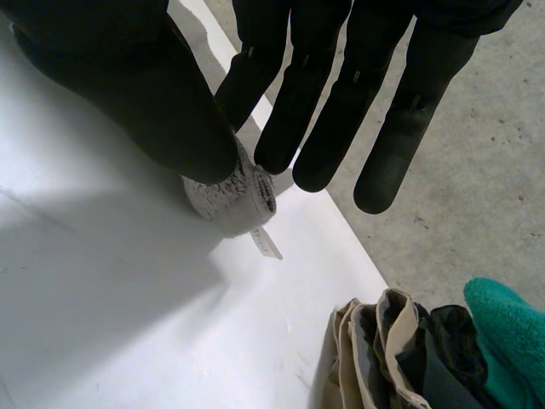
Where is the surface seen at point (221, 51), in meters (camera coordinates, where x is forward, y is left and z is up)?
(0.576, 0.082, 0.259)

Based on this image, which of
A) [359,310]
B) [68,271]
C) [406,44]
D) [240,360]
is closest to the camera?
[68,271]

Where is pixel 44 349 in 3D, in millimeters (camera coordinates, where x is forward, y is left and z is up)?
(130, 88, -58)

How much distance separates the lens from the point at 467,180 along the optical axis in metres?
0.528

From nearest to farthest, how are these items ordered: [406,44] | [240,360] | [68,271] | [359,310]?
[68,271]
[240,360]
[359,310]
[406,44]

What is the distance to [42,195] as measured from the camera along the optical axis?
164mm

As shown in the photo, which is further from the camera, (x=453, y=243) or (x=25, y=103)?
(x=453, y=243)

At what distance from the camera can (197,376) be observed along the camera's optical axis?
0.179m

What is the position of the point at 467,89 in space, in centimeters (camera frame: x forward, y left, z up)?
(51.1, -30.4, 17.3)

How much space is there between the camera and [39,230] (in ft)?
0.506

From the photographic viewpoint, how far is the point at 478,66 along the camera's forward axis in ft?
1.645

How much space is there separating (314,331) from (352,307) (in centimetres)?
4.4

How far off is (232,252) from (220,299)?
0.048 m

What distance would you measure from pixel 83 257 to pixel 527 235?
0.595 m

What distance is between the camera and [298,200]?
1.540 ft

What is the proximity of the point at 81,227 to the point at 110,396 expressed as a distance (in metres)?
0.082

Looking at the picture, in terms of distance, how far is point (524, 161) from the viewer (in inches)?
19.46

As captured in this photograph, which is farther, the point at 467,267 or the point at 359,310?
the point at 467,267

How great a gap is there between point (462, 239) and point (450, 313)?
20.0 cm

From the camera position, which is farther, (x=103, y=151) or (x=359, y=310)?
(x=359, y=310)

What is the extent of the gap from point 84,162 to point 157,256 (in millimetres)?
70

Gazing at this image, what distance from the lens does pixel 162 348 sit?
0.172 m

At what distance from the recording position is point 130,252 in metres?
0.188
